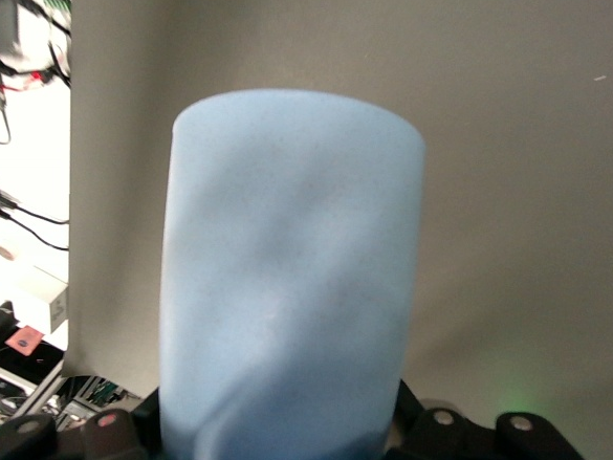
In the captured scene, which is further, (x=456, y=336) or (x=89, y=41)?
(x=456, y=336)

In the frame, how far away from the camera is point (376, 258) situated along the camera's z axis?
0.089 meters

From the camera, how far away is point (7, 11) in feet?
1.539

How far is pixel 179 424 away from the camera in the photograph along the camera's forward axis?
0.095 m

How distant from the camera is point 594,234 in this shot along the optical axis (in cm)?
44.5

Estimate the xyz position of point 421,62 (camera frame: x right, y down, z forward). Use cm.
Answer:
(11.0, -16.1, 38.8)

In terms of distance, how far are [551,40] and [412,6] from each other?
12.2 centimetres

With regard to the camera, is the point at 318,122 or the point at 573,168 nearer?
the point at 318,122

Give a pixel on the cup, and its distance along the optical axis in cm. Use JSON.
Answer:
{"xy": [293, 284], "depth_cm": 8.6}

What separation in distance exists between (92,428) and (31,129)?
0.639 meters

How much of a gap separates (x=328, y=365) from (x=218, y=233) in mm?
38

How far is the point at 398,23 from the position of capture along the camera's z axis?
373 mm

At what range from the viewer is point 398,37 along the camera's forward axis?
0.381m

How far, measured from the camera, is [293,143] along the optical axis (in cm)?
8.5

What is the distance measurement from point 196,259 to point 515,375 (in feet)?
2.266

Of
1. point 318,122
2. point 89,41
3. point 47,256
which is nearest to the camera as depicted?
point 318,122

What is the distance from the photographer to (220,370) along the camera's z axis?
89 mm

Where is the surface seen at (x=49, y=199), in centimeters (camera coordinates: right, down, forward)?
(-44.5, -5.3, 69.7)
